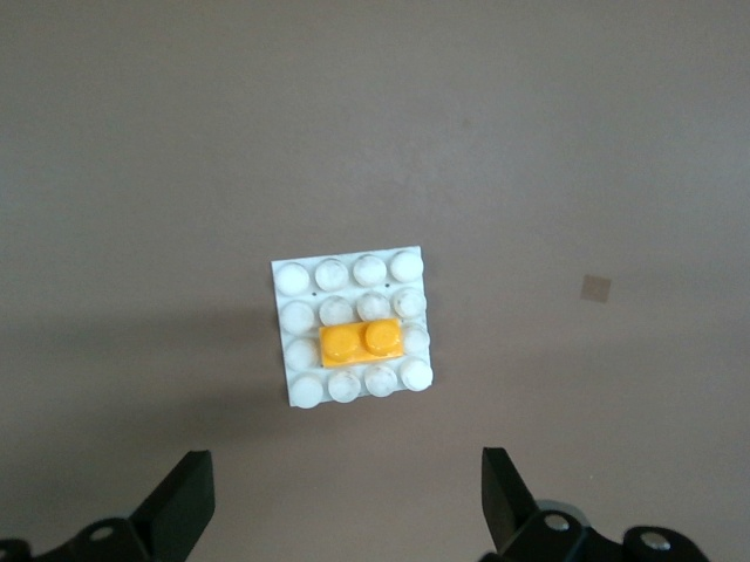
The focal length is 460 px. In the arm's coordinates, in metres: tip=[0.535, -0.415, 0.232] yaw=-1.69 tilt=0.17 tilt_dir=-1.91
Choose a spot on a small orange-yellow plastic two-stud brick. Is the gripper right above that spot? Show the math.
Small orange-yellow plastic two-stud brick: pixel (358, 342)
Going straight down, the gripper lands at: (325, 342)
Gap right in the picture ≈ 0.024 m
Gap up in the picture ≈ -0.001 m
Picture right, in the arm's axes = (cos(yaw), sin(yaw)) = (cos(-1.69), sin(-1.69)) = (-0.119, -0.993)
Picture up, in the arm's axes = (-sin(yaw), cos(yaw)) = (0.993, -0.119)
Move = gap right × picture right + gap up × picture up = 0.024 × (-0.119, -0.993) + (-0.001) × (0.993, -0.119) = (-0.004, -0.024) m
Target = tip + move = (0.535, -0.415) + (-0.004, -0.024) = (0.531, -0.439) m
Distance to move = √((-0.004)² + (-0.024)²) = 0.024 m
Lined up (within 0.02 m)? 0.024 ≥ 0.02, so no
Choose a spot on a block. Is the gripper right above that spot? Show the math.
Block: pixel (355, 293)
Going straight down, the gripper lands at: (325, 342)
Gap right in the picture ≈ 0.030 m
Gap up in the picture ≈ 0.028 m
Picture right, in the arm's axes = (cos(yaw), sin(yaw)) = (cos(-1.69), sin(-1.69)) = (-0.119, -0.993)
Picture up, in the arm's axes = (-sin(yaw), cos(yaw)) = (0.993, -0.119)
Move = gap right × picture right + gap up × picture up = 0.030 × (-0.119, -0.993) + 0.028 × (0.993, -0.119) = (0.024, -0.033) m
Target = tip + move = (0.535, -0.415) + (0.024, -0.033) = (0.559, -0.448) m
Distance to move = √(0.024² + (-0.033)²) = 0.041 m
Lined up (within 0.02 m)? 0.041 ≥ 0.02, so no
